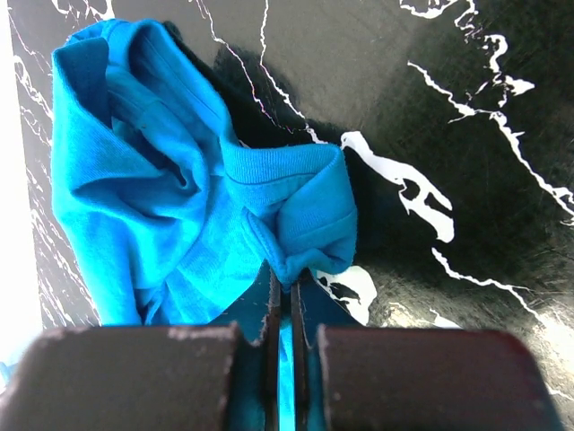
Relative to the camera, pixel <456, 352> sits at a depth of 1.3 inches.
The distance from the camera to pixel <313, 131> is 5.4 inches.
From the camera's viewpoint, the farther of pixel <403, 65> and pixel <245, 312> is pixel <403, 65>.
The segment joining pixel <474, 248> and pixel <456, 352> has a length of 3.6 inches.
